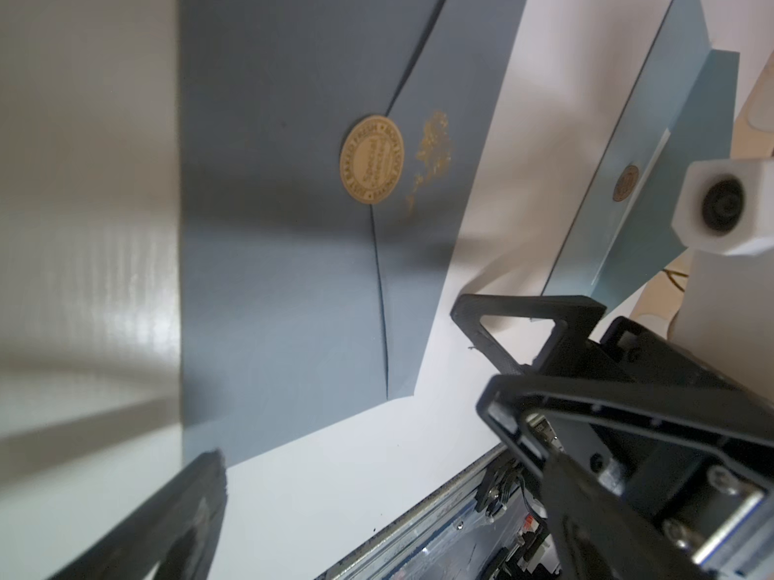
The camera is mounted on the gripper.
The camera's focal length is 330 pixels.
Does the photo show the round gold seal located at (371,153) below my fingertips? no
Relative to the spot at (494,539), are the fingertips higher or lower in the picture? higher
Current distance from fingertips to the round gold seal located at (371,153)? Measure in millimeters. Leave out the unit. 93
